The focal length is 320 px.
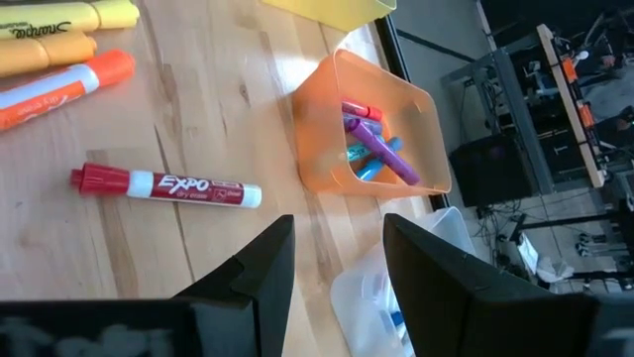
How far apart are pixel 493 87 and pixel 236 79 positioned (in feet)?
9.65

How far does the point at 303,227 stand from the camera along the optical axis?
0.969ft

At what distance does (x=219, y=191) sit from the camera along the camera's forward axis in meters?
0.23

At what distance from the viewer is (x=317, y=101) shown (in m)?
0.29

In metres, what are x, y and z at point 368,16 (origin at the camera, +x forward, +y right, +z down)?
(0.393, 0.065, -0.196)

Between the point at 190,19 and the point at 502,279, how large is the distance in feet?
0.96

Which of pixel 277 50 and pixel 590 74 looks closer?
pixel 277 50

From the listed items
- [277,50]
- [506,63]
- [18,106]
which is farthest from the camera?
[506,63]

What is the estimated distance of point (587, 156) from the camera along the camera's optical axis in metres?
2.13

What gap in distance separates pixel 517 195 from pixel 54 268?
2621 mm

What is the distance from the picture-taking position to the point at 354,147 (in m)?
0.35

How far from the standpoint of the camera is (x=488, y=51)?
3.88 m

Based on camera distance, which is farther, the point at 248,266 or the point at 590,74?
the point at 590,74

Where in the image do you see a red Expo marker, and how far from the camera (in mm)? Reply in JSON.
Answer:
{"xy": [162, 185], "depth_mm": 202}

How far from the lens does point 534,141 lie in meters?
2.25

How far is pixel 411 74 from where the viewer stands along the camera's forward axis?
2.46m

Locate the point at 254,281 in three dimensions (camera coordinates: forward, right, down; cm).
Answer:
(6.5, -1.2, 2.1)

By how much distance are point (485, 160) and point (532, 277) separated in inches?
45.89
